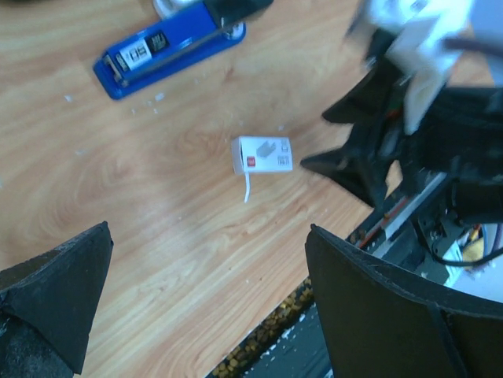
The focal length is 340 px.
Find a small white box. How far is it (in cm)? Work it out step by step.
Position in the image: (262, 153)
Endpoints: (261, 136), (263, 173)
Span in the image = √((263 - 261)² + (173 - 136)²) = 37 px
Physical span ≈ 3.3 cm
Depth = focal length · physical span / span in the image = 340 · 3.3 / 37 = 30.3 cm
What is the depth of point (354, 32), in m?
0.16
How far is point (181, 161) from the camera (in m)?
0.28
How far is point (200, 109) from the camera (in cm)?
29.3
